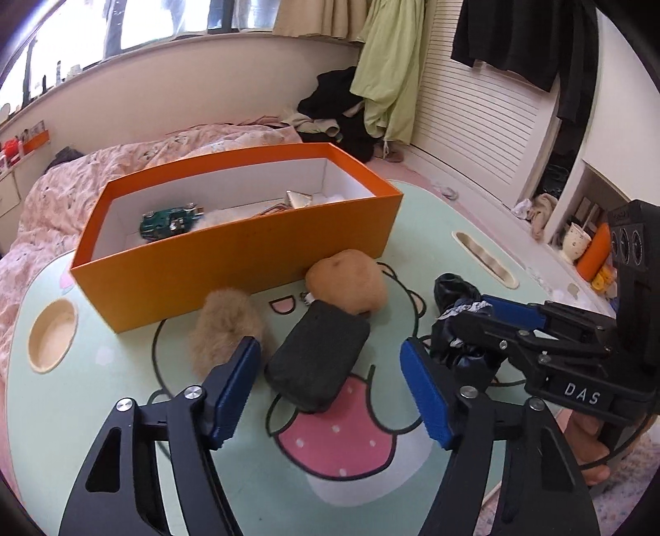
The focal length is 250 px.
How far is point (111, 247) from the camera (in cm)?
15.5
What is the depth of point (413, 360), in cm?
9.9
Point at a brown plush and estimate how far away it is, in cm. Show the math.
Location: (346, 284)
Edge pixels: (314, 264), (387, 296)
Apparent size = √((387 - 314)² + (296 - 264)²) = 80 px
Physical size ≈ 5.5 cm
Depth = focal length · physical size / apparent size = 250 · 5.5 / 80 = 17.2 cm
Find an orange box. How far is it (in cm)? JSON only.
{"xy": [231, 251], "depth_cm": 14.2}
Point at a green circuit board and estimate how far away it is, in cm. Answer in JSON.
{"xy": [166, 222], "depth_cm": 18.7}
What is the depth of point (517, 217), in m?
0.66
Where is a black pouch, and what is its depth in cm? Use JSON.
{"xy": [317, 363], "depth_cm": 12.5}
